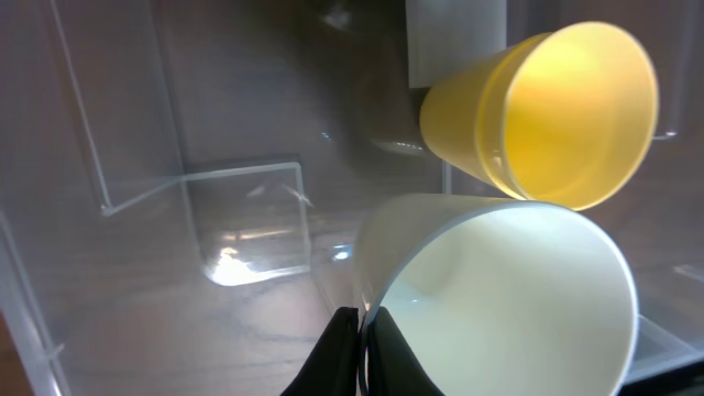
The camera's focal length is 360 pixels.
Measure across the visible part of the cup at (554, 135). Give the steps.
Real span ≈ 8.1 cm
Edge pixels: (511, 47), (590, 206)
Span in the image = √((590 − 511)² + (206 − 47)²) = 178 px
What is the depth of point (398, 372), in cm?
6.1
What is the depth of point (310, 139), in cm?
22.3
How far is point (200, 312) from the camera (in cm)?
23.6
